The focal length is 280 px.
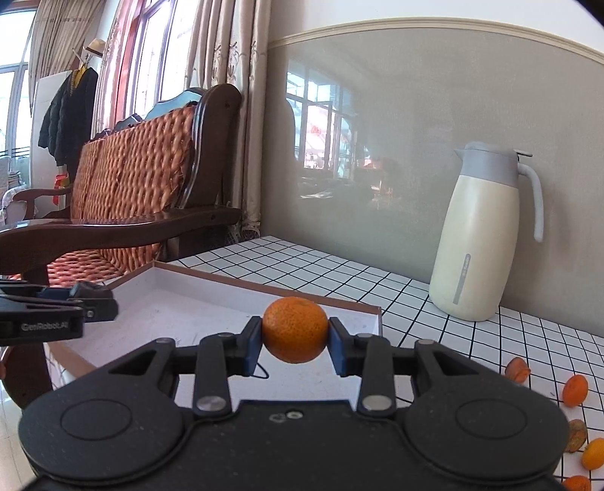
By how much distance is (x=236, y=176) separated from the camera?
0.735 meters

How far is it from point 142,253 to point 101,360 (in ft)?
1.747

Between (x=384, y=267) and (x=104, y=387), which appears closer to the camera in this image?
(x=104, y=387)

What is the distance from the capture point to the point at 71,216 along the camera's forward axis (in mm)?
1431

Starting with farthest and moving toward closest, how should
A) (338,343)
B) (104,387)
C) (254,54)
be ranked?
(254,54) → (338,343) → (104,387)

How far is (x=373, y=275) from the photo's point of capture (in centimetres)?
53.8

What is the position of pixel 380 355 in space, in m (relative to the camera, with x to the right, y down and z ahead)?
(0.026, 0.030, 0.082)

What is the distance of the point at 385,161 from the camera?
1.820 ft

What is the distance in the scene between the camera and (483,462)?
0.108ft

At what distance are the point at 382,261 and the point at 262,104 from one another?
51.0cm

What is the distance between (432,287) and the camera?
0.437 m

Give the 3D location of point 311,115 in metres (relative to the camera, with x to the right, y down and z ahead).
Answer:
(0.037, -0.353, 0.632)

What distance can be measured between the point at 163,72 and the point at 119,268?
113.5 centimetres

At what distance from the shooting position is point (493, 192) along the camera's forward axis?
1.073 feet

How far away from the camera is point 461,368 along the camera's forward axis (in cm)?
7.1

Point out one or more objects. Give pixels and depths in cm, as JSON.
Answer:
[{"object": "orange", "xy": [295, 329], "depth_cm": 12.3}]

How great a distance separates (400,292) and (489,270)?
0.168 m

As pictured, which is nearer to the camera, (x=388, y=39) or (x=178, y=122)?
(x=388, y=39)
